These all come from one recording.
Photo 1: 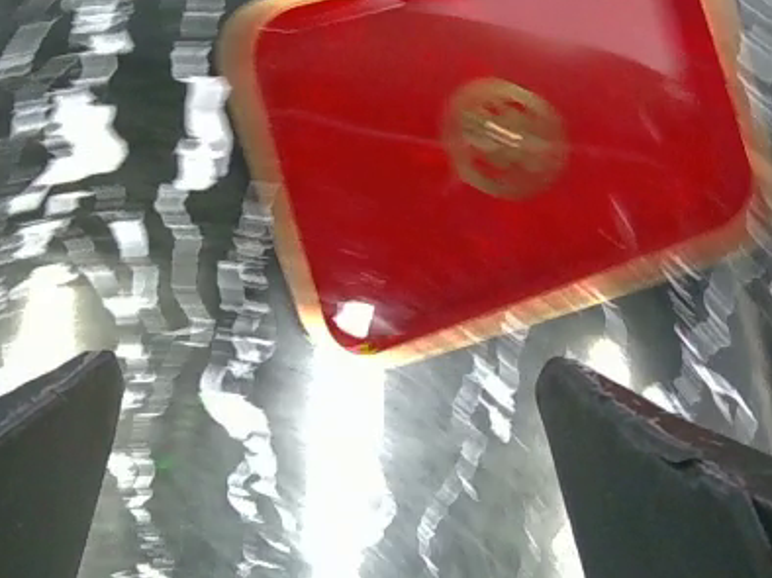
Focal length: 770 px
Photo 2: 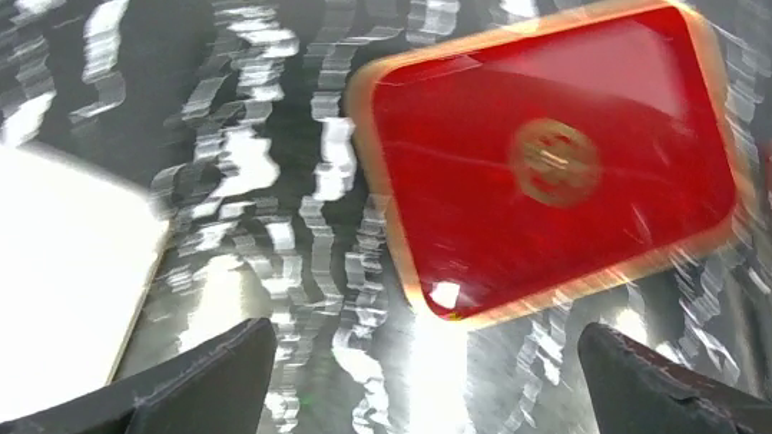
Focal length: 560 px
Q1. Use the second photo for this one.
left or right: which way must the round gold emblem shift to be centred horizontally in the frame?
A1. Left.

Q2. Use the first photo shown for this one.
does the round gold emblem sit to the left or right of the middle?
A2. Right.

